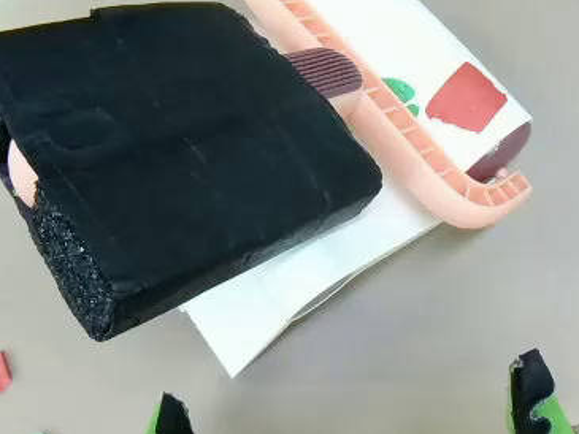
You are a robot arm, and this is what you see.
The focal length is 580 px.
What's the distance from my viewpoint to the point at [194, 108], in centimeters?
Estimated at 13.0 centimeters.
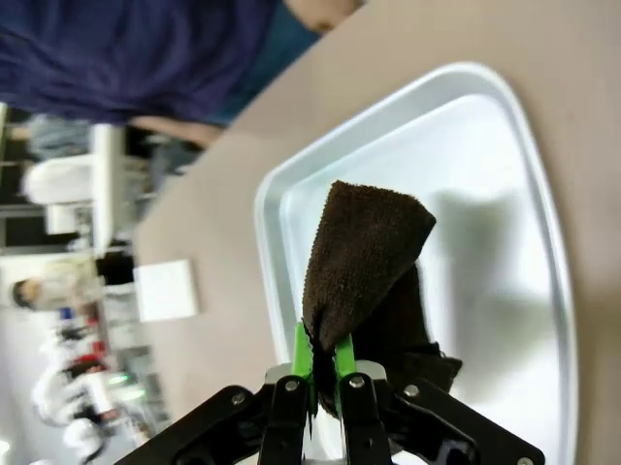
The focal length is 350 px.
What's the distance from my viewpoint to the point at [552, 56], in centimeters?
Estimated at 17.2 centimeters.
